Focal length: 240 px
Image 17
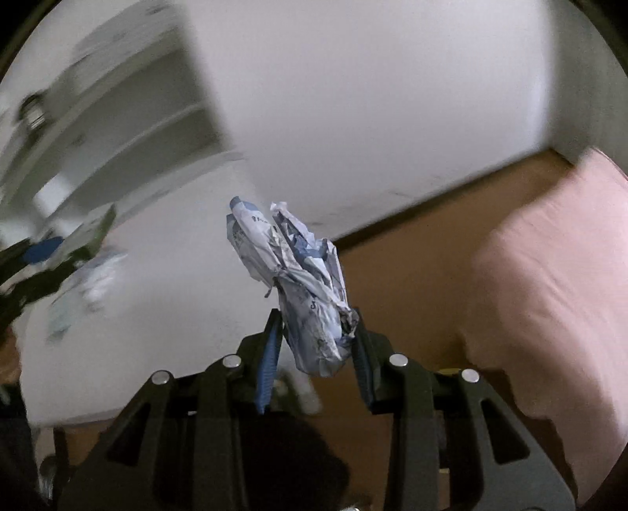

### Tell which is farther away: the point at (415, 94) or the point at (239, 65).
Seen from the camera, of the point at (415, 94) and the point at (239, 65) the further one is the point at (415, 94).

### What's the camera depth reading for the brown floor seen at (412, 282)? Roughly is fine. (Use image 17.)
Relative to the camera, the brown floor seen at (412, 282) sits at a depth of 88 centimeters.

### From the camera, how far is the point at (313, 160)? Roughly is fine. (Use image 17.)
The z-distance from the camera to the point at (313, 160) is 75 centimeters.

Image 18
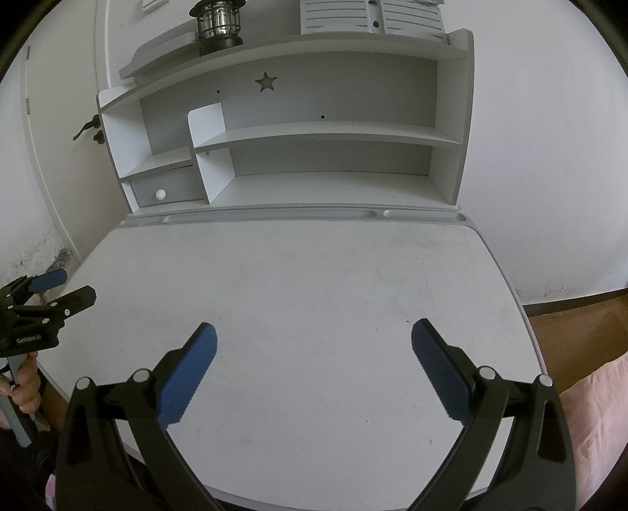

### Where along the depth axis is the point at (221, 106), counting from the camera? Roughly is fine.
The point at (221, 106) is at a depth of 44 centimeters.

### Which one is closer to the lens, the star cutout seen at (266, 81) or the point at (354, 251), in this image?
Between the star cutout seen at (266, 81) and the point at (354, 251), the one more in the foreground is the point at (354, 251).

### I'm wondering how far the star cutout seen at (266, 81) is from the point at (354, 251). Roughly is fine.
distance from the point at (354, 251) to the star cutout seen at (266, 81) is roughly 41 centimeters

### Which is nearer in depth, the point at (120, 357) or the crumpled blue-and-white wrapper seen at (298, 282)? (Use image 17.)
Measured from the camera, the closer of the point at (120, 357) and the crumpled blue-and-white wrapper seen at (298, 282) is the crumpled blue-and-white wrapper seen at (298, 282).

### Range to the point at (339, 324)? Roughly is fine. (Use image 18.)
The point at (339, 324) appears at a camera distance of 24 centimeters.

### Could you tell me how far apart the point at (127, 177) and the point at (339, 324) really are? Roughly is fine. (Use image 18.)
The Euclidean distance from the point at (127, 177) to the point at (339, 324) measures 57 centimeters.

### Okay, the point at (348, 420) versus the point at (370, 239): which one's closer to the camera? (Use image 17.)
Of the point at (348, 420) and the point at (370, 239), the camera is closer to the point at (348, 420).

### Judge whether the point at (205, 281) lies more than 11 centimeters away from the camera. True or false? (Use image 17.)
True

